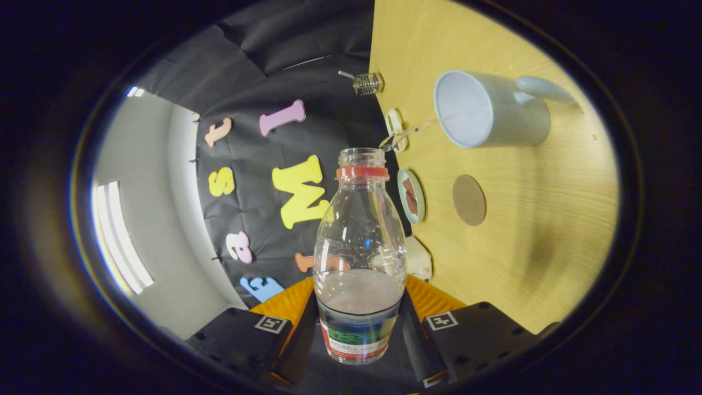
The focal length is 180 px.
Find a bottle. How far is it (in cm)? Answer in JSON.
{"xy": [359, 247], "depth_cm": 9.2}
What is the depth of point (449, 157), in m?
0.331
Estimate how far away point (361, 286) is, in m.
0.090
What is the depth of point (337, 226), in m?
0.096
